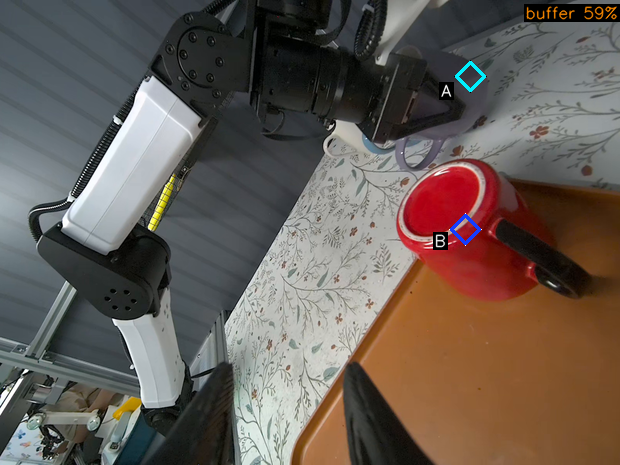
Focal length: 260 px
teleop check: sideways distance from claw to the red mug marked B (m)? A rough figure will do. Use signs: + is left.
-0.12
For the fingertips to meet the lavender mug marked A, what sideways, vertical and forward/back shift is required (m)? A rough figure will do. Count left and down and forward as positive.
[-0.19, -0.10, 0.24]
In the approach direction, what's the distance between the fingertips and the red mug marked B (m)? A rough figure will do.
0.10
